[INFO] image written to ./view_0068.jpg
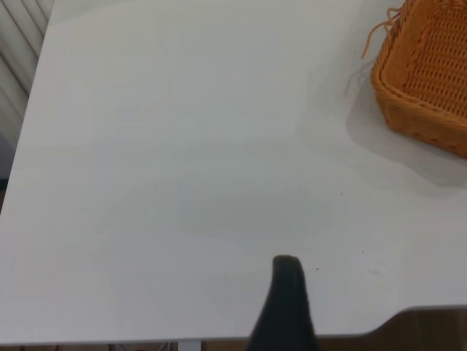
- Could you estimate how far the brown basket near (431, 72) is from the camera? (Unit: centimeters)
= 55.3
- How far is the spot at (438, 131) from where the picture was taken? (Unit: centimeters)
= 46.5
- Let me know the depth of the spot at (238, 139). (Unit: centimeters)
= 51.9
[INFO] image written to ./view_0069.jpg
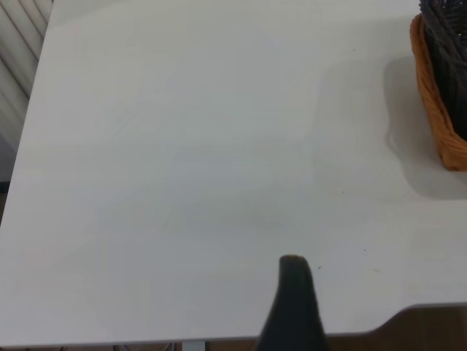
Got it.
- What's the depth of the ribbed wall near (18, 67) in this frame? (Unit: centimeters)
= 65.6
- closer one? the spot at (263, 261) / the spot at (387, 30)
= spot at (263, 261)
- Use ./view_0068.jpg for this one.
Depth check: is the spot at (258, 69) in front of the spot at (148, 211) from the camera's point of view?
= No
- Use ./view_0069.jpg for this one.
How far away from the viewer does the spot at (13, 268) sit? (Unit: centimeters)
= 46.0
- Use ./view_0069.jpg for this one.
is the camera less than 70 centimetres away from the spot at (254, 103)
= Yes
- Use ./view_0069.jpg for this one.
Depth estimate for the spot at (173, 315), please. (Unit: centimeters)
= 42.8
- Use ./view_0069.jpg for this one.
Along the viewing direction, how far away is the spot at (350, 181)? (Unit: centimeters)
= 48.4
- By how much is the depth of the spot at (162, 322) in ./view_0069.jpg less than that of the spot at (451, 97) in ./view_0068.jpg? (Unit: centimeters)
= 10.9
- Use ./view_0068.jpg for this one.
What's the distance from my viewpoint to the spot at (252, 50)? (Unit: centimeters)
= 58.3
